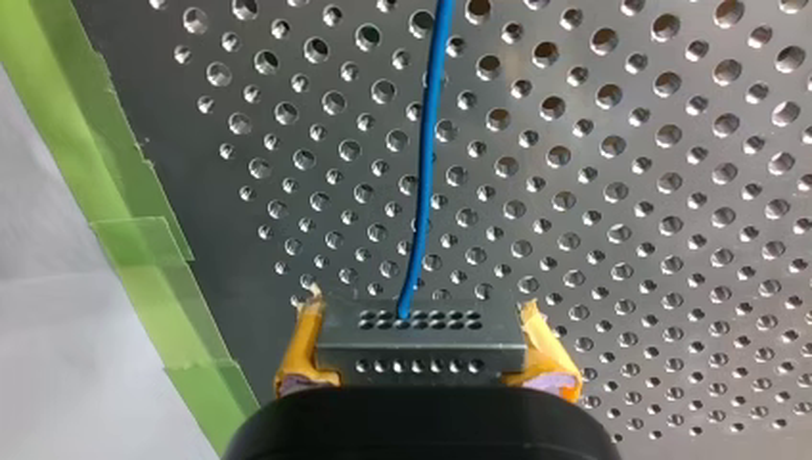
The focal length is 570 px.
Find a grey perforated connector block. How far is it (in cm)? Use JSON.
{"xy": [458, 345], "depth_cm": 11.0}
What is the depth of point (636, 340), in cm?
27.5
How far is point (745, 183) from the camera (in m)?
0.23
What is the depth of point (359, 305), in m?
0.12
